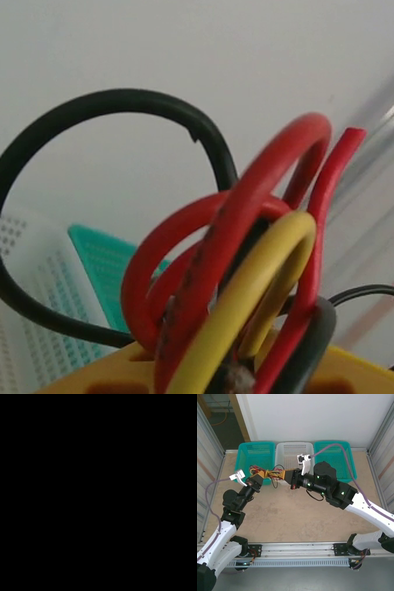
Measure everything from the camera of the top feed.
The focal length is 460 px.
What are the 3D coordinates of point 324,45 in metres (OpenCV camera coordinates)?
(0.228, -0.269, 0.798)

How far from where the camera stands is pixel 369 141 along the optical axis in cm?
93.0

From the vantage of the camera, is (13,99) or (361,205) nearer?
(13,99)

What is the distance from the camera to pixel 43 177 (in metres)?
0.695

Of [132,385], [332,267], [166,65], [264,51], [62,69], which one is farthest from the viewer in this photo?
[332,267]

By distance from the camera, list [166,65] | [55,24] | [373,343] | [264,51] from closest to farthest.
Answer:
[55,24] → [166,65] → [264,51] → [373,343]

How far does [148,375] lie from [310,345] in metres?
0.030

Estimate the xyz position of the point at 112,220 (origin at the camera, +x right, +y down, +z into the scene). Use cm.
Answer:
(-15.0, 4.2, 81.6)

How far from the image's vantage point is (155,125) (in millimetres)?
729

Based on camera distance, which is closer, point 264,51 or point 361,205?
point 264,51

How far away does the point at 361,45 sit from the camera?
2.762 feet

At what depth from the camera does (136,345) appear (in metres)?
0.086

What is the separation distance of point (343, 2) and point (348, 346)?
61.2cm

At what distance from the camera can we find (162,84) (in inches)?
27.10

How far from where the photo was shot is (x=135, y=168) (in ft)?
2.510

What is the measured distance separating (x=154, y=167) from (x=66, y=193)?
15.1 centimetres

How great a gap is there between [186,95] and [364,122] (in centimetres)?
44.1

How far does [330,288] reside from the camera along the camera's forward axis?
2.916 ft

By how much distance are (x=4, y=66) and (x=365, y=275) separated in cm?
70.5

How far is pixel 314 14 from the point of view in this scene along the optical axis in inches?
29.28

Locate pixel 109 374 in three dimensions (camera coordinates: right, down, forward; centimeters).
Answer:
(-1.4, 2.9, 7.5)

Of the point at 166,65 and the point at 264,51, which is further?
the point at 264,51

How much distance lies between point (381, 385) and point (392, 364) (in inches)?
32.22
